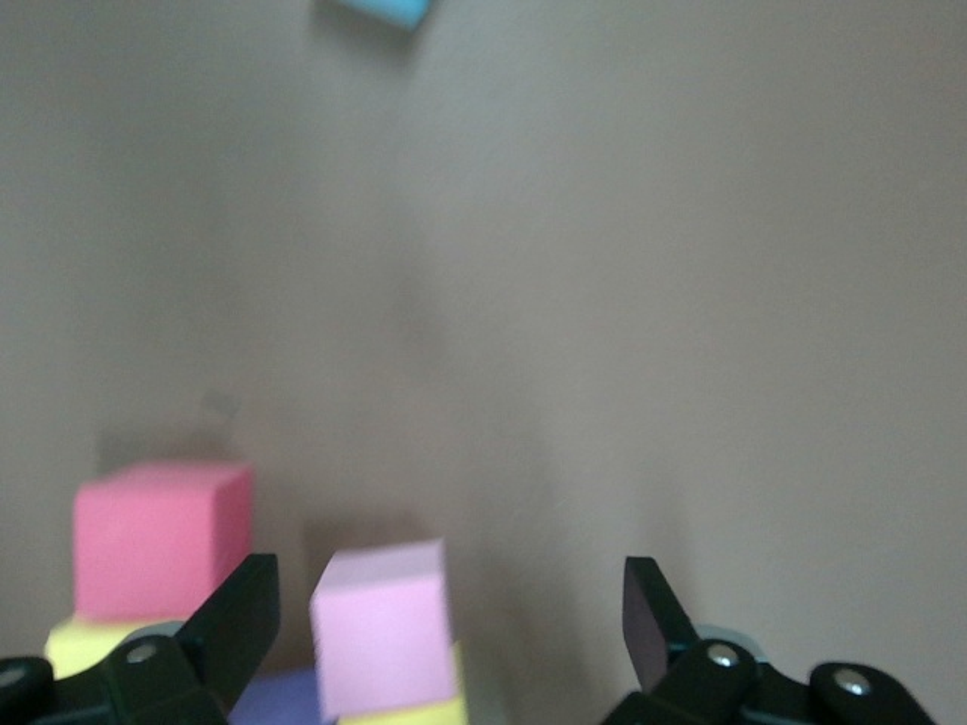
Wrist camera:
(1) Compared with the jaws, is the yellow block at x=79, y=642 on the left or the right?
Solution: left
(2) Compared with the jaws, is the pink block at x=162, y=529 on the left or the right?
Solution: left
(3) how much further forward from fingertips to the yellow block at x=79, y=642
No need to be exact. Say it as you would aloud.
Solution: eight centimetres
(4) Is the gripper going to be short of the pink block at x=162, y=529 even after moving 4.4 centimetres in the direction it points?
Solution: yes
